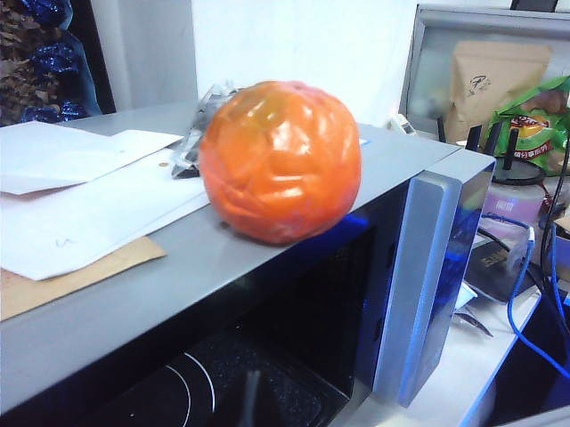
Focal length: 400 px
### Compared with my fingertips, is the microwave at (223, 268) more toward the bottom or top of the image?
top

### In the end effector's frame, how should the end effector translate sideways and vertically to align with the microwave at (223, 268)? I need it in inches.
left 0.9 inches, down 1.3 inches

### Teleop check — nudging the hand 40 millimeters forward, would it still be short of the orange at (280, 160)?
yes

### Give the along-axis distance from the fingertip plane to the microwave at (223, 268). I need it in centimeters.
8.5 centimeters

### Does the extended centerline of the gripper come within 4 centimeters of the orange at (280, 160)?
yes

